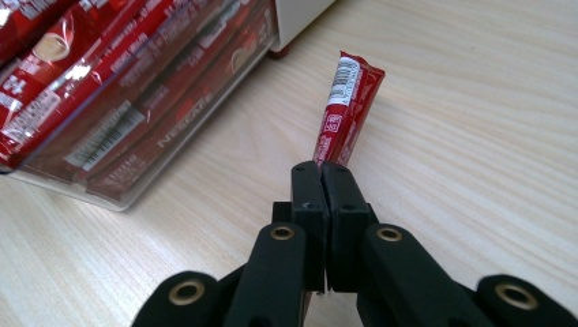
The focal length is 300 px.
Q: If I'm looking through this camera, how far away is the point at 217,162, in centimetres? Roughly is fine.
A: about 17 cm
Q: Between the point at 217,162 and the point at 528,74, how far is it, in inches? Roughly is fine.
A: about 8 in
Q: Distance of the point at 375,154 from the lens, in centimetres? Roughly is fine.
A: about 16 cm
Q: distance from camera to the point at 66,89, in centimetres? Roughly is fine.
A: about 12 cm
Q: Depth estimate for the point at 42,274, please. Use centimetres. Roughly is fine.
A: about 14 cm
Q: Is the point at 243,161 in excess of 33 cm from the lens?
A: nope
